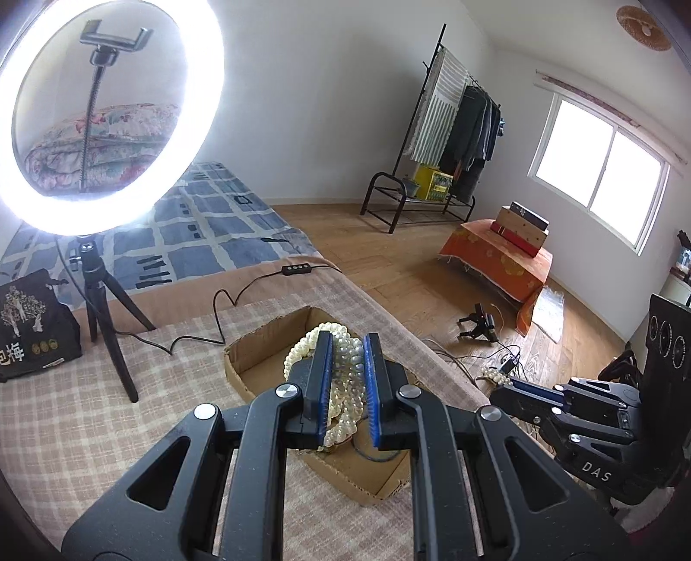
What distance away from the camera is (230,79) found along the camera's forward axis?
3.391 feet

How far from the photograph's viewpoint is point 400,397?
74mm

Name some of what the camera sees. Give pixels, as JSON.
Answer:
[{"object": "pearl strand", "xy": [346, 367]}]

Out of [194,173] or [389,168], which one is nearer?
[194,173]

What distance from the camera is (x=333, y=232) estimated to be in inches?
63.42

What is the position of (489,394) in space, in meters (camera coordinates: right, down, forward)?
(0.539, 0.463, 0.827)

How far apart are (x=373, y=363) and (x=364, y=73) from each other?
2.003m

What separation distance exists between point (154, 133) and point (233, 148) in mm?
1379

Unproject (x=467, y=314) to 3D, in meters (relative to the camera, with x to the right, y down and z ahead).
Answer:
(0.616, 0.213, 1.249)

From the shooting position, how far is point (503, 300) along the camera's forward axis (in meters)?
1.509

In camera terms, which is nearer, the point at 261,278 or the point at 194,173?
the point at 261,278

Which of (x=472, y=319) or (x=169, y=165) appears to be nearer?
(x=169, y=165)

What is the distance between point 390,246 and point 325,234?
42.2 cm

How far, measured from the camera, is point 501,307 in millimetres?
1424

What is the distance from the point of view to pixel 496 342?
1108mm

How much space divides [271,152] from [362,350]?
164.2 cm

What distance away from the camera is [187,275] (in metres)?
0.481

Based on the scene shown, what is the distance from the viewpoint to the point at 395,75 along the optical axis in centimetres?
163.5
